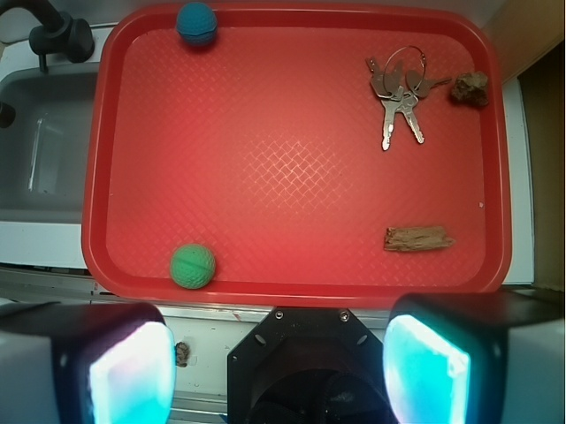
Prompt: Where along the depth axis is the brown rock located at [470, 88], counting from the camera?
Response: From where the picture was taken, the brown rock located at [470, 88] is about 26.5 centimetres away.

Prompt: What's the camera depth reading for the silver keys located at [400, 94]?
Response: The z-distance from the camera to the silver keys located at [400, 94] is 29.1 centimetres.

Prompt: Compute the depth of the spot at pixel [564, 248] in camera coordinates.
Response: The camera is separated from the spot at pixel [564, 248] by 24.3 centimetres.

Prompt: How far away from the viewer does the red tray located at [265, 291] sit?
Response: Along the camera's viewing axis, the red tray located at [265, 291] is 27.4 centimetres out.

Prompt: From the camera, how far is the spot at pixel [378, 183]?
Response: Looking through the camera, the spot at pixel [378, 183] is about 28.7 centimetres away.

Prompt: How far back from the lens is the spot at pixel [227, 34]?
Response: The depth at the spot at pixel [227, 34] is 30.9 centimetres.

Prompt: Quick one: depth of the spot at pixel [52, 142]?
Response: The range from the camera to the spot at pixel [52, 142] is 31.4 centimetres.

